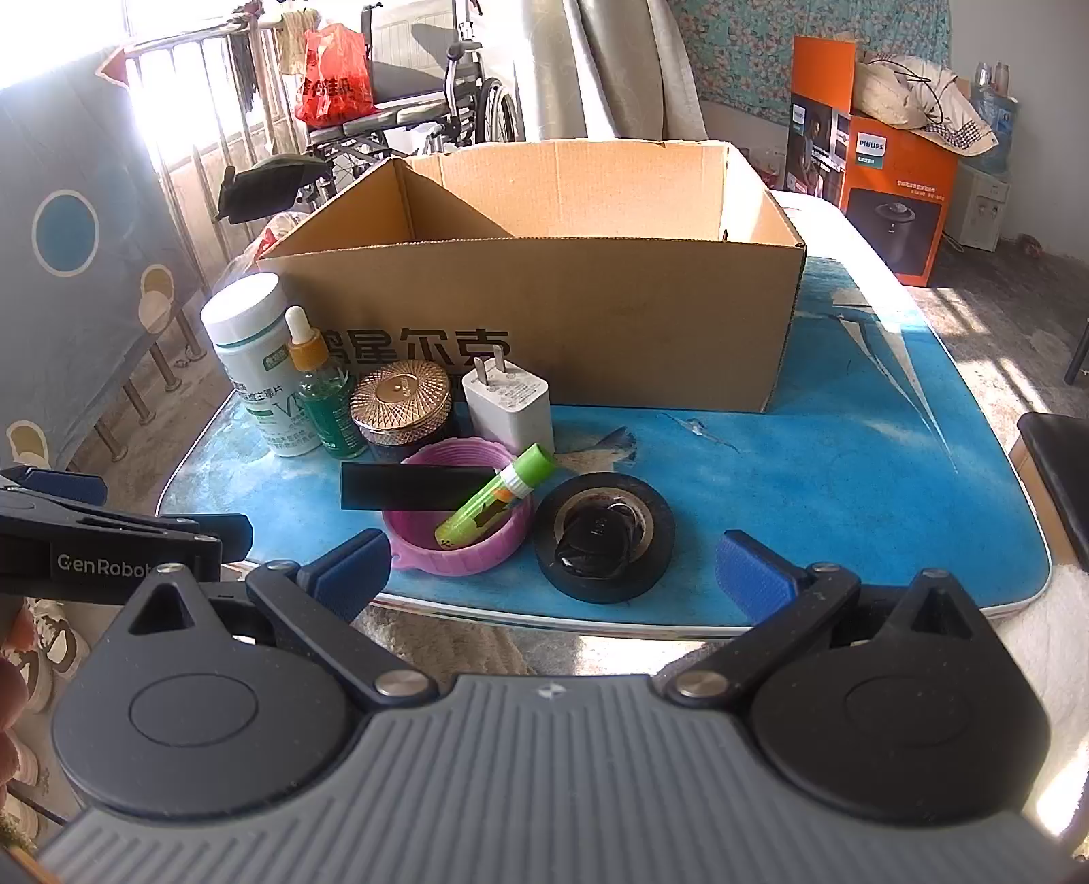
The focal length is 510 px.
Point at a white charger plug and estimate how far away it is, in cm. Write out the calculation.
Position in the image: (509, 405)
Edge pixels: (501, 354), (512, 450)
Apparent size = √((512 - 501)² + (450 - 354)²) = 97 px
Actual size ≈ 5.2 cm
Distance = focal length × actual size / apparent size = 510 × 5.2 / 97 = 27.3 cm
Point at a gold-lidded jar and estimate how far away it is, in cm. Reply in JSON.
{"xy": [402, 409], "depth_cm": 26.5}
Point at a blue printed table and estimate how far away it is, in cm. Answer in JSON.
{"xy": [851, 477], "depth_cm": 26.2}
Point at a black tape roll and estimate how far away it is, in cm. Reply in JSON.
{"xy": [606, 538], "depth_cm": 23.2}
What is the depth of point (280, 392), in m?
0.27
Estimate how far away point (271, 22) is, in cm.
128.3
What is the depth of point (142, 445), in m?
1.04
